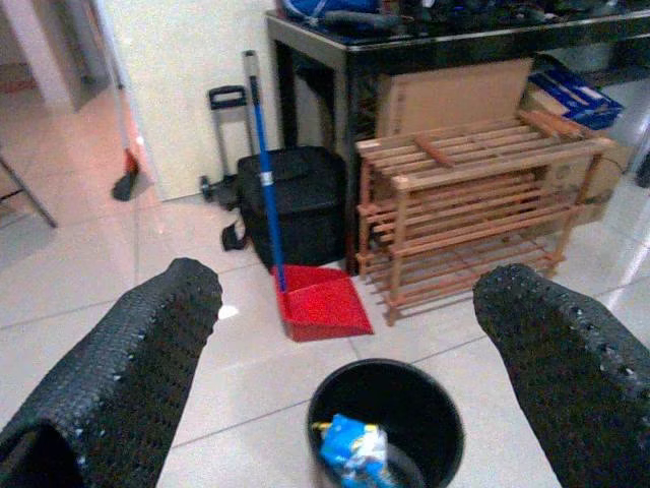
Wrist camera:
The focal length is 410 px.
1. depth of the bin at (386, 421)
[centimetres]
77.7 cm.
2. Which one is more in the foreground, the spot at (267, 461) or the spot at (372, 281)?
The spot at (267, 461).
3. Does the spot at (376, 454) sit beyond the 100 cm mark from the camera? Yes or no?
No.
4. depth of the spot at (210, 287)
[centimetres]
9.5 cm.
